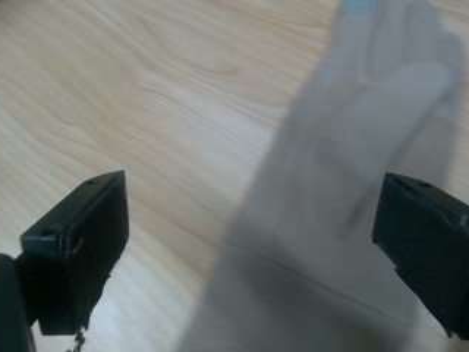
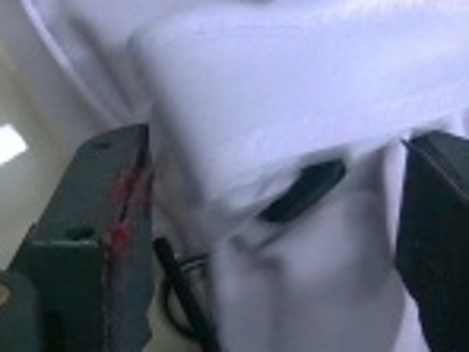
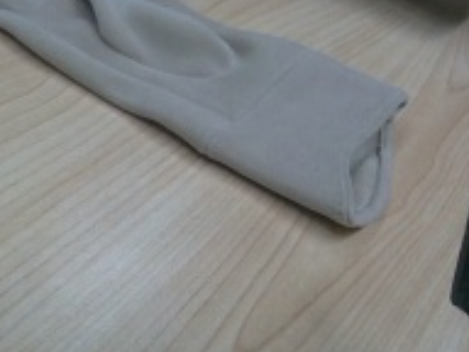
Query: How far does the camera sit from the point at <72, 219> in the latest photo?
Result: 163mm
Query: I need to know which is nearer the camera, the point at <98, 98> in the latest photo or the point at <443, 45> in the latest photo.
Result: the point at <98, 98> in the latest photo
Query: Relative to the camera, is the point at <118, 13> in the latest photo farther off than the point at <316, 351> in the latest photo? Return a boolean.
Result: true
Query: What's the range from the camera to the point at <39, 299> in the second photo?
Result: 69mm
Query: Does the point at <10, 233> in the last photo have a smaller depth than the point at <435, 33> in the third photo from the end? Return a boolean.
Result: true
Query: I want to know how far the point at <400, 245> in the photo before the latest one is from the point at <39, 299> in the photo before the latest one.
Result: 46mm
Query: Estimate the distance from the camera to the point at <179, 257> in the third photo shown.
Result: 161mm
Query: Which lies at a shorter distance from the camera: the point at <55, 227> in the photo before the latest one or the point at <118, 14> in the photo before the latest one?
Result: the point at <55, 227> in the photo before the latest one
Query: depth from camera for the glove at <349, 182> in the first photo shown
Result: 169mm
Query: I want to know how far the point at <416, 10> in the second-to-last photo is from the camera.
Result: 110mm
